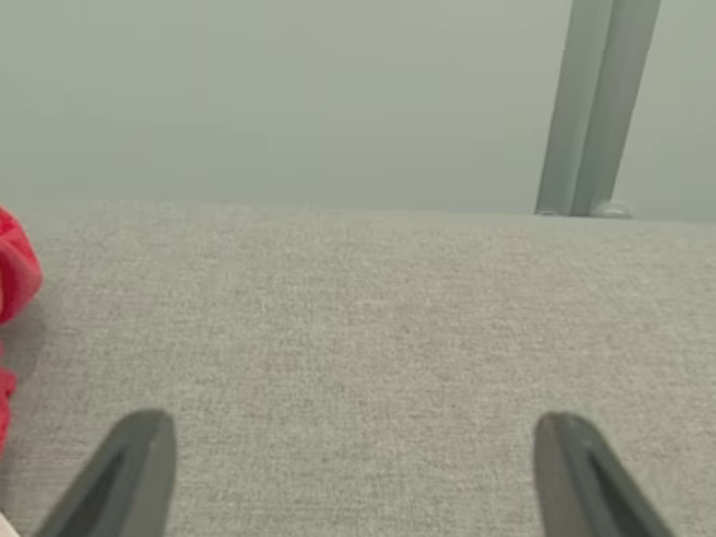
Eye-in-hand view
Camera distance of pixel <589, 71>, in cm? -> 76.1
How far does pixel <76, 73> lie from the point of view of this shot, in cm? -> 73.3
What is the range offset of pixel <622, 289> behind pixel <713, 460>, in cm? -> 10.4
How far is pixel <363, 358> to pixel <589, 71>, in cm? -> 50.9
